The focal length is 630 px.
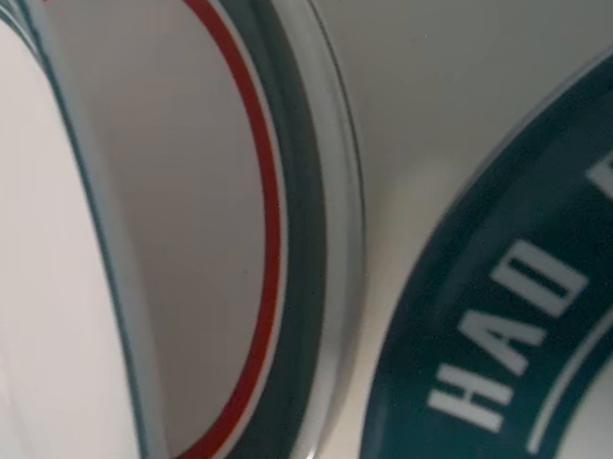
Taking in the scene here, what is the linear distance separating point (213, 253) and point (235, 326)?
0.054 ft

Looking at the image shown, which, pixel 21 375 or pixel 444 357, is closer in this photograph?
pixel 444 357

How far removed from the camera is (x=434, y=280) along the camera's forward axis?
0.405 feet

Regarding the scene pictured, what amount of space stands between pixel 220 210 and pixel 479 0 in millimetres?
68

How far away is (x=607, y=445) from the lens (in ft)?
0.39

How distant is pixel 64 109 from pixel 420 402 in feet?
0.27

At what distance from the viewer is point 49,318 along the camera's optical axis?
0.473 feet

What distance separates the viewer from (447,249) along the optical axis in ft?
0.40

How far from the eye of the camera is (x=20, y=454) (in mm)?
167

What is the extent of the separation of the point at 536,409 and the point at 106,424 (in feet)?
0.25

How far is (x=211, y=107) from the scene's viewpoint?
0.14m

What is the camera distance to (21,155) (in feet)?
0.45

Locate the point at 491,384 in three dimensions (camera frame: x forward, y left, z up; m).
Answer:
(0.123, -0.029, -0.024)

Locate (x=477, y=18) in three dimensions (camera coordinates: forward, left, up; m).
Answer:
(0.121, -0.029, 0.036)

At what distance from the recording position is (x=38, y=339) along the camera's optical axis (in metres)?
0.15
